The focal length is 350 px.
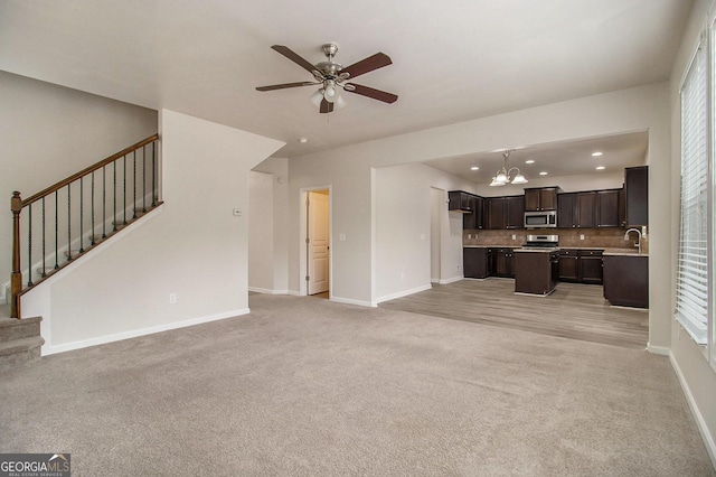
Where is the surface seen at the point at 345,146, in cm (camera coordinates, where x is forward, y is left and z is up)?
(591, 22, 158)

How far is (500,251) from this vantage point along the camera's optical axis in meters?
9.16

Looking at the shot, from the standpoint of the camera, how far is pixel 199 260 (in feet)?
15.3

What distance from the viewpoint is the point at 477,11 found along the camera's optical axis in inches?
93.7

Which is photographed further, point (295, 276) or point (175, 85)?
point (295, 276)

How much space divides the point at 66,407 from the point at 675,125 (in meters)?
5.17

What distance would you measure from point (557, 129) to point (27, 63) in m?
5.37

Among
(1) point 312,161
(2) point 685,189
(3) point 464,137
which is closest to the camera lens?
(2) point 685,189

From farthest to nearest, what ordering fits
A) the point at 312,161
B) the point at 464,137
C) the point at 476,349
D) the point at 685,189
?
the point at 312,161 > the point at 464,137 > the point at 476,349 > the point at 685,189

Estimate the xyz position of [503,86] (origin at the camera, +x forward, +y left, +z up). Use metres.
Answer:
(3.55, -1.50, 1.56)

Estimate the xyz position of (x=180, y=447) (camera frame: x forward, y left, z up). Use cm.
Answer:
(188, 97, -114)

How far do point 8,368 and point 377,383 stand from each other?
3227 millimetres

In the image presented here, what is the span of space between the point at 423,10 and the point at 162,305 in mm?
4187

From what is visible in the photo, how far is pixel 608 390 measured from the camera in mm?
2588

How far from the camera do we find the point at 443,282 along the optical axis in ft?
27.1

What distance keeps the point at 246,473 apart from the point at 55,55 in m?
3.68

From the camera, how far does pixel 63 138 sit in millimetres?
4344

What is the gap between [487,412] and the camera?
7.38 feet

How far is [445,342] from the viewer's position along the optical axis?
12.3ft

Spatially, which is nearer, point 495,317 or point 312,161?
point 495,317

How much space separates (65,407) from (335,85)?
122 inches

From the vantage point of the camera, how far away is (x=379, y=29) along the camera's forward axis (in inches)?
102

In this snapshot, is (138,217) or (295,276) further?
(295,276)
